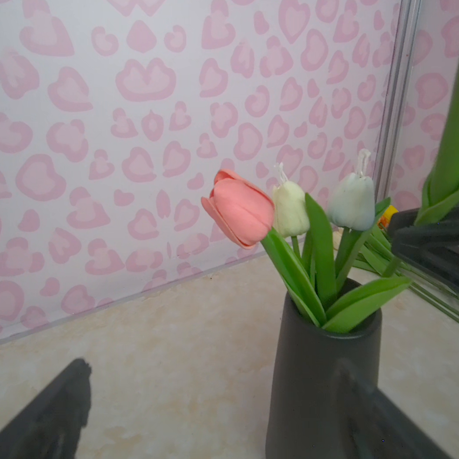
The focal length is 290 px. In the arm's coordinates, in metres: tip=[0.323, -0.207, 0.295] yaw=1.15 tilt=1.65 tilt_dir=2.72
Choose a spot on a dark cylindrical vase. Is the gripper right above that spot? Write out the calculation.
Dark cylindrical vase: at (304, 436)
Going straight down, the gripper lands: below the picture
Gap right in the picture ≈ 0.073 m
Gap up in the picture ≈ 0.089 m
Picture right, in the arm's axes = (cos(yaw), sin(yaw)) = (cos(1.15), sin(1.15)) = (0.408, 0.913)
Picture up, in the arm's axes = (-sin(yaw), cos(yaw)) = (-0.913, 0.408)
Move = gap right × picture right + gap up × picture up = 0.073 × (0.408, 0.913) + 0.089 × (-0.913, 0.408) = (-0.051, 0.103) m
Target = tip + move = (0.323, -0.207) + (-0.051, 0.103) = (0.272, -0.104) m
Distance to move = √((-0.051)² + 0.103²) = 0.115 m
Lined up (within 0.02 m)? 0.115 ≥ 0.02, so no
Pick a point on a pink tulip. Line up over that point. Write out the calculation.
Pink tulip: at (240, 207)
Going straight down, the gripper lands: below the picture
Gap right in the picture ≈ 0.021 m
Gap up in the picture ≈ 0.085 m
Picture right, in the arm's axes = (cos(yaw), sin(yaw)) = (cos(1.15), sin(1.15)) = (0.408, 0.913)
Picture up, in the arm's axes = (-sin(yaw), cos(yaw)) = (-0.913, 0.408)
Move = gap right × picture right + gap up × picture up = 0.021 × (0.408, 0.913) + 0.085 × (-0.913, 0.408) = (-0.069, 0.054) m
Target = tip + move = (0.323, -0.207) + (-0.069, 0.054) = (0.254, -0.153) m
Distance to move = √((-0.069)² + 0.054²) = 0.088 m
Lined up already (within 0.02 m)? 0.088 ≥ 0.02, so no
